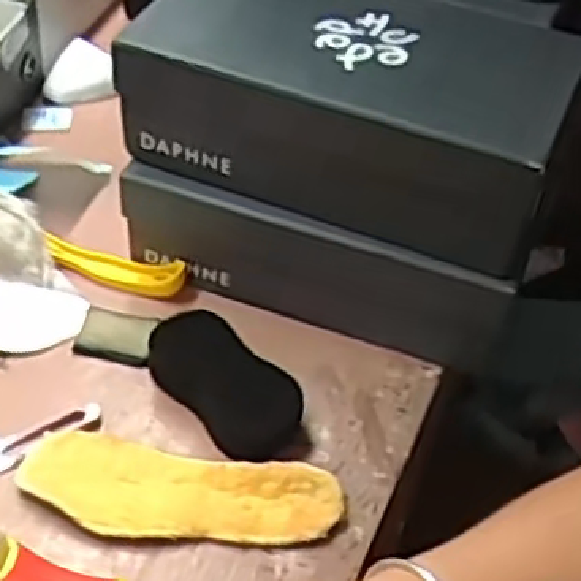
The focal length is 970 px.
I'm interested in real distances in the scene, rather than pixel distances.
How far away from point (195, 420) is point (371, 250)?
6.70 inches

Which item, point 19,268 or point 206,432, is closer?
point 206,432

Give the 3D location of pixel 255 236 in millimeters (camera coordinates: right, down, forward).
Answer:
(-26, -38, 707)

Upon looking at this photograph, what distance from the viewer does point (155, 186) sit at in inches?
28.26

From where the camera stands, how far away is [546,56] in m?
0.70

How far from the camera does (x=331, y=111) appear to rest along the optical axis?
63.4cm

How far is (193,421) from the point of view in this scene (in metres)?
0.67

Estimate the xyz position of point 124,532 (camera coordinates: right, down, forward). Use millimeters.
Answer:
(-106, 154, 602)

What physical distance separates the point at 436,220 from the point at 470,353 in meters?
0.11

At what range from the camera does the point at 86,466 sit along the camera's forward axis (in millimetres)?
628

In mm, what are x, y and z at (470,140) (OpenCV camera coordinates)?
(110, -91, 610)

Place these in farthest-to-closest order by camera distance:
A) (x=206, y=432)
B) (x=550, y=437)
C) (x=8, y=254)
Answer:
(x=550, y=437) > (x=8, y=254) > (x=206, y=432)

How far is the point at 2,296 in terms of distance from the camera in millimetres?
739

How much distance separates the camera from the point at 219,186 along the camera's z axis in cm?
70.4

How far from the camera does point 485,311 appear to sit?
0.67m

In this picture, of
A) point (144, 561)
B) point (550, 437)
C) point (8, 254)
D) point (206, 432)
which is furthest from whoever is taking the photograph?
point (550, 437)

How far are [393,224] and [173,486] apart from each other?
0.755 feet

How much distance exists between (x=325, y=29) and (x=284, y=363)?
235 mm

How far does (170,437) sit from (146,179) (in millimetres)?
193

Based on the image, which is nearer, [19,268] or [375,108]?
[375,108]

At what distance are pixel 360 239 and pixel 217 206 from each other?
0.350ft

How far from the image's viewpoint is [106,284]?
29.96 inches

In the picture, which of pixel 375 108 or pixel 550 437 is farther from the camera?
pixel 550 437
